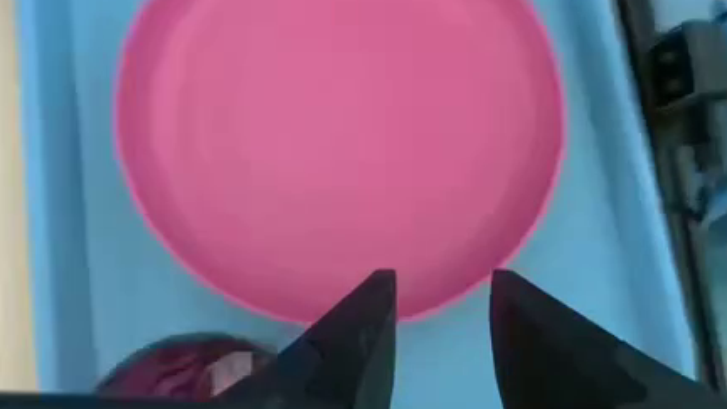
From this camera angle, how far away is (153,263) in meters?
0.325

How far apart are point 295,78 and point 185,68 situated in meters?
0.065

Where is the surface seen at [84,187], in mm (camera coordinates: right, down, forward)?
(-165, -10, 329)

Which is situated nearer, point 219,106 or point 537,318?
point 537,318

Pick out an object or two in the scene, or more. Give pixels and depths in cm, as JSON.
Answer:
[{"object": "cup", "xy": [184, 371], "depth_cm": 23.0}]

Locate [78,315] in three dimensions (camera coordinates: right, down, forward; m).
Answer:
(-0.159, 0.062, 0.311)

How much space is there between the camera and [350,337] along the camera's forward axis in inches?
2.92

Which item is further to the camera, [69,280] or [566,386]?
[69,280]

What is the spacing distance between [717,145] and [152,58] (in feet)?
1.107

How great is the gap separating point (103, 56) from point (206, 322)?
0.580ft

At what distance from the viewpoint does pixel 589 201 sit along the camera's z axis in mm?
341

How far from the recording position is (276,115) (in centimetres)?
34.0

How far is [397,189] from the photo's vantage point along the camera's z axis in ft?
1.104

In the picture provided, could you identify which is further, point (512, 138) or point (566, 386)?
point (512, 138)

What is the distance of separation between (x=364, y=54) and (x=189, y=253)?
0.164 meters

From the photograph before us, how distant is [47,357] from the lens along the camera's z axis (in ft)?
0.958

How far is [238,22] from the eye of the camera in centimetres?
33.8

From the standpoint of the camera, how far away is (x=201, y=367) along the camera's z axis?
0.231m
